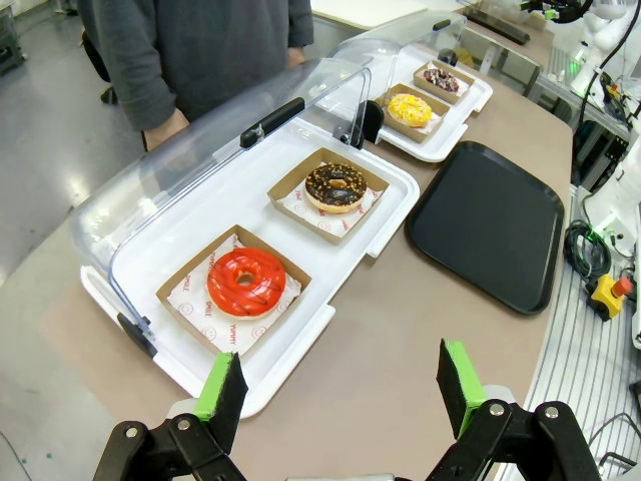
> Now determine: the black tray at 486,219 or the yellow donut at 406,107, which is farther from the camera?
The yellow donut
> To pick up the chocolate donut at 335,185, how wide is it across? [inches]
4 inches
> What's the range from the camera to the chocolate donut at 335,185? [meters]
0.55 meters
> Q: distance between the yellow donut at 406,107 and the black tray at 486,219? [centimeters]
28 centimeters
